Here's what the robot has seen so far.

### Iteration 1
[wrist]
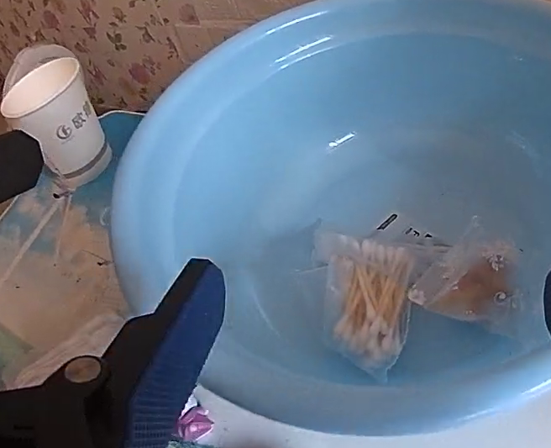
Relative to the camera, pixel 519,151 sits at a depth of 27.3cm.

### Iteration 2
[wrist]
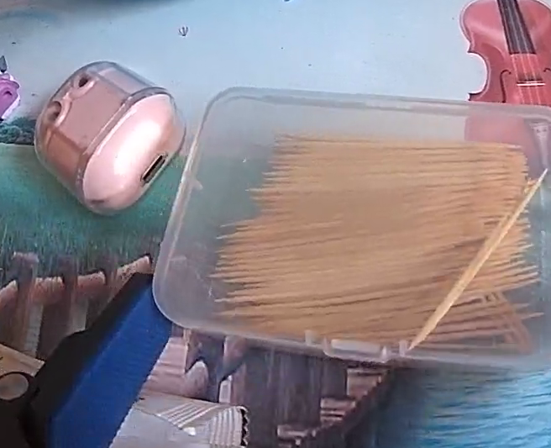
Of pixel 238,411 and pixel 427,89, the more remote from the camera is pixel 427,89.
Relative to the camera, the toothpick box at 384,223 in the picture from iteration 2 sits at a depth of 13.4cm.
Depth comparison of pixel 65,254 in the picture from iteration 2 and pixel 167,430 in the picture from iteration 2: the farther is pixel 65,254 in the picture from iteration 2.
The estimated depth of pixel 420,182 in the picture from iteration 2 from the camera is 13.6cm.
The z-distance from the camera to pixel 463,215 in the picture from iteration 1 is 28.0cm.
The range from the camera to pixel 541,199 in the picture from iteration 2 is 12.5cm.
